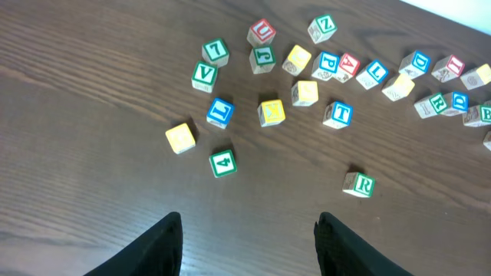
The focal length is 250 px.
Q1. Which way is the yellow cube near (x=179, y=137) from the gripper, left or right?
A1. Left.

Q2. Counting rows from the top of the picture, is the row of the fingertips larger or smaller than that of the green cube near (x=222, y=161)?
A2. The row number is larger for the fingertips.

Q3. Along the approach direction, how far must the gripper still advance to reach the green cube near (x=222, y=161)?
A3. Around 8.5 inches forward.

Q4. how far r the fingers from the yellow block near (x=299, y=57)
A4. Around 13.1 inches, I'd say.

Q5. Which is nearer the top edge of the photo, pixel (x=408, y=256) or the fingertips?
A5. The fingertips are closer to the top edge than pixel (x=408, y=256).

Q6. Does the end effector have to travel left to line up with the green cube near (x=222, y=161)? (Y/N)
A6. Y.

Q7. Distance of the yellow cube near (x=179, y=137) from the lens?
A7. 13.0 inches or so.

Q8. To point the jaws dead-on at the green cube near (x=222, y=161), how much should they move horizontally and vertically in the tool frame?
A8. Move 1.3 inches left and 4.0 inches down.

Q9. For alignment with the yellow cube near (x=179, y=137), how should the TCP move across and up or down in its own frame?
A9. Go 3.5 inches left and 2.8 inches down.

